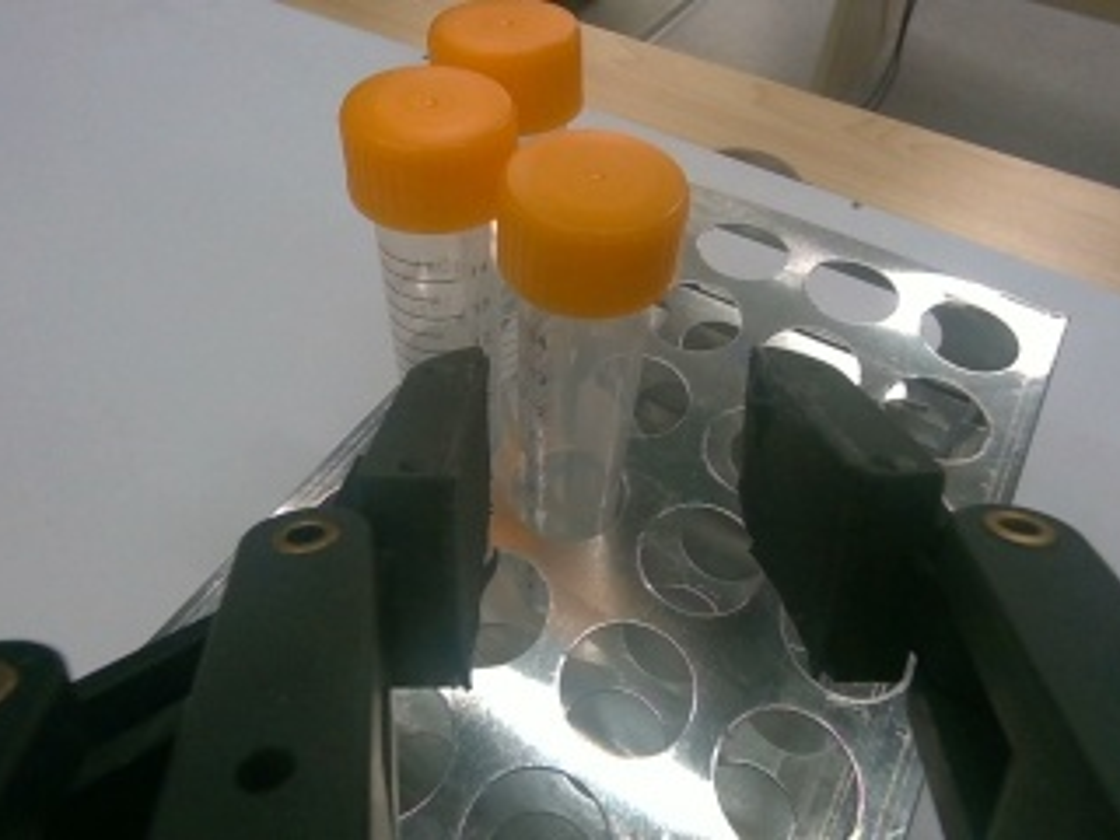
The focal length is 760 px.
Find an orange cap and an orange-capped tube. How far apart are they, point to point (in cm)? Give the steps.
Orange cap: pixel (425, 113), depth ≈ 8.7 cm
Orange-capped tube: pixel (593, 211), depth ≈ 7.8 cm
Offset in the image plane ≈ 2.3 cm
Depth offset = 8.7 − 7.8 = 0.9 cm
Distance = √(offset in the image plane² + depth offset²) = √(2.3² + 0.9²) = 2.5 cm
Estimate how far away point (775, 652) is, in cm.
10.8
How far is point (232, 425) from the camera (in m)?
0.22
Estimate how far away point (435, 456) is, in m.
0.08
